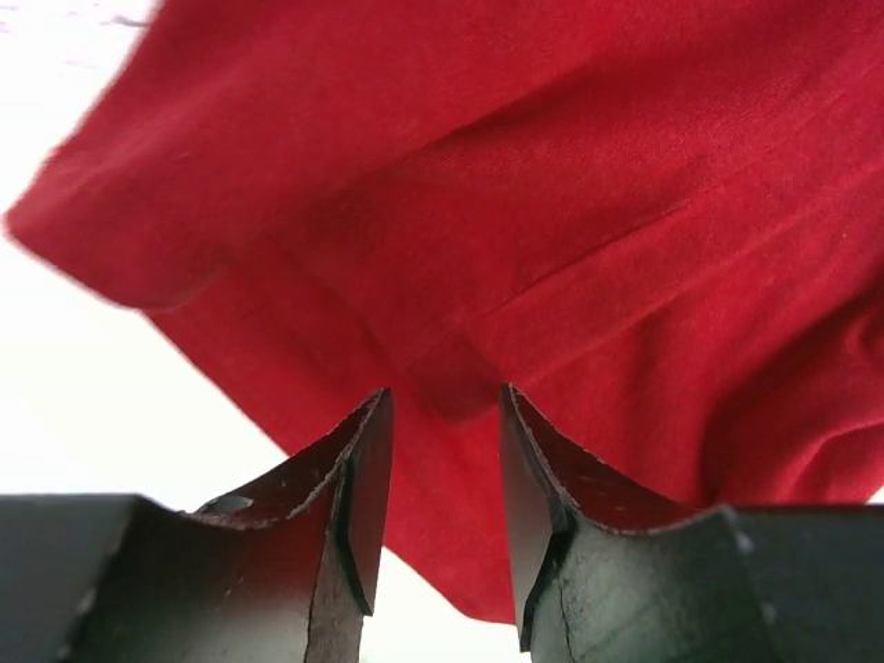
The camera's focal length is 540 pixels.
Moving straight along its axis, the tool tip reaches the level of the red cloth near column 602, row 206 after 1.0 in.
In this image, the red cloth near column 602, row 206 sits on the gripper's right.
